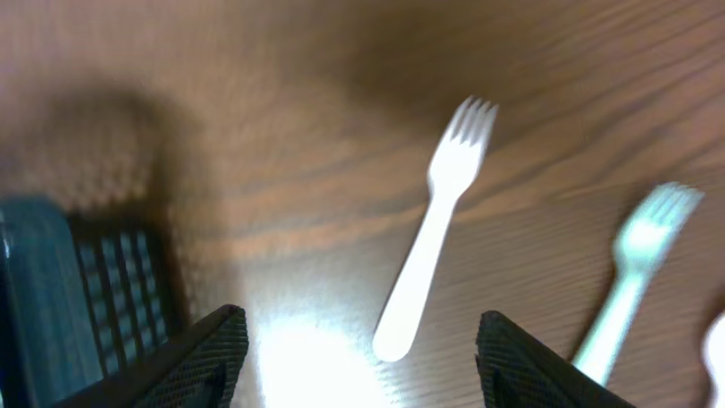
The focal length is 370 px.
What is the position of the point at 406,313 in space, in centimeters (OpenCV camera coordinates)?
(2.9, 6.9, 22.7)

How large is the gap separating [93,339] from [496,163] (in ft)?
0.72

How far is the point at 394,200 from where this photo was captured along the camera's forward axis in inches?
8.89

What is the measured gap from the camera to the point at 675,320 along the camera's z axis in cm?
22.4

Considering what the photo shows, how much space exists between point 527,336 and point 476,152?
0.523 ft

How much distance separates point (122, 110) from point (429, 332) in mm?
237

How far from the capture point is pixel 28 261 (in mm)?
226

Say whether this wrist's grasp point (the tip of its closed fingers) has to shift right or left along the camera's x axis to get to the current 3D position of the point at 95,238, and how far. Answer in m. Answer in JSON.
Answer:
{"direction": "left", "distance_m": 0.120}

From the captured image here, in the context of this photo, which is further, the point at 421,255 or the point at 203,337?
the point at 421,255

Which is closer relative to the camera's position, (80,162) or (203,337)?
(203,337)

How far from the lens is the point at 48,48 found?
0.23m

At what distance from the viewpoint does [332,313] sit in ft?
0.75

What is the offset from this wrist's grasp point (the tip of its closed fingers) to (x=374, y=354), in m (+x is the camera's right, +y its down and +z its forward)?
(0.010, 0.060, 0.136)

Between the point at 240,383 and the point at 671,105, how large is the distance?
1.036 ft

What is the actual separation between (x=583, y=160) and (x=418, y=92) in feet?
0.36

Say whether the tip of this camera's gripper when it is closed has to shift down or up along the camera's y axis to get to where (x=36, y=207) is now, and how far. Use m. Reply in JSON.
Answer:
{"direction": "up", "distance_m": 0.033}

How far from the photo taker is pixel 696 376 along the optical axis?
0.23 meters

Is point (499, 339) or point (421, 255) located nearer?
point (499, 339)

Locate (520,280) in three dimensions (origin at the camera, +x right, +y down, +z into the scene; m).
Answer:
(0.100, 0.048, 0.226)

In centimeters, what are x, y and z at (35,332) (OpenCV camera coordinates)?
(-20.0, 8.1, 22.5)

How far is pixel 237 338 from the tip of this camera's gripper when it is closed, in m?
0.03

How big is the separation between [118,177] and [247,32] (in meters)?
0.12

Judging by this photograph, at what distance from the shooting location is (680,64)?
0.22 meters

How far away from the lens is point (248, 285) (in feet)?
0.76

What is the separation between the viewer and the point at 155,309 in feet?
0.67
